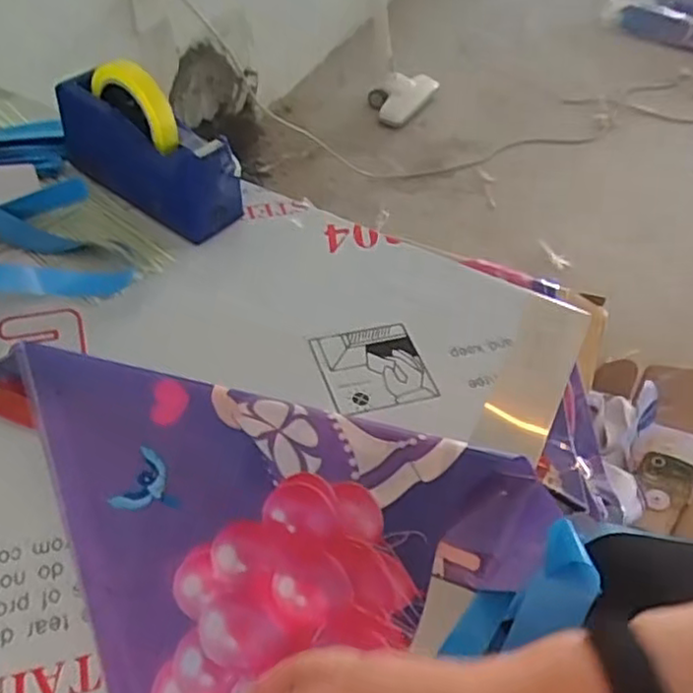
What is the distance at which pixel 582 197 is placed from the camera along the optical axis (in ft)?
4.97

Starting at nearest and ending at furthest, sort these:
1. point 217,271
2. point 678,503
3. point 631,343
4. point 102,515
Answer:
1. point 102,515
2. point 217,271
3. point 678,503
4. point 631,343

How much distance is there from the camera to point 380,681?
1.105 feet

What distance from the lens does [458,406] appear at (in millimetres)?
589

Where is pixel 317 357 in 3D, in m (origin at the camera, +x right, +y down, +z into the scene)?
(-0.026, 0.010, 0.613)

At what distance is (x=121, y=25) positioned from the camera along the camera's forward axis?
1.06 metres

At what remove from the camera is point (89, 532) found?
472 mm

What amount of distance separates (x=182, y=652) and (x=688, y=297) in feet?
3.98

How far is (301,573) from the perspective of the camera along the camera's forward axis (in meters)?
0.48

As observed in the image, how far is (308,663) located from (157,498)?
177mm

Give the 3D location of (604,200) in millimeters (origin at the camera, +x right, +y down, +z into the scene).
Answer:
(564, -319, 1502)

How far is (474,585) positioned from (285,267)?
1.165ft

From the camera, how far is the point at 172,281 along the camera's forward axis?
663mm

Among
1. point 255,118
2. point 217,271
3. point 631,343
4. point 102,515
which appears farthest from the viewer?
point 255,118

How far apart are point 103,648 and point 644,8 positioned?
2.21 meters

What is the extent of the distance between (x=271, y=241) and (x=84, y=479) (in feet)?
1.01

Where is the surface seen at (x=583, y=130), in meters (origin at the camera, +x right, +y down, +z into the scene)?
(0.576, -0.526, 1.673)

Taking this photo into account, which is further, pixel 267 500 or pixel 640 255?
pixel 640 255

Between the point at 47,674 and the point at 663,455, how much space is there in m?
0.94

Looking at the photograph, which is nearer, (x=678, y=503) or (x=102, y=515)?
(x=102, y=515)

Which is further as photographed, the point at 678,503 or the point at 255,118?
the point at 255,118

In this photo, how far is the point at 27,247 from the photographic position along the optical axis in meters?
0.66

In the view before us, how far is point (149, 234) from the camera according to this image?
0.69 m
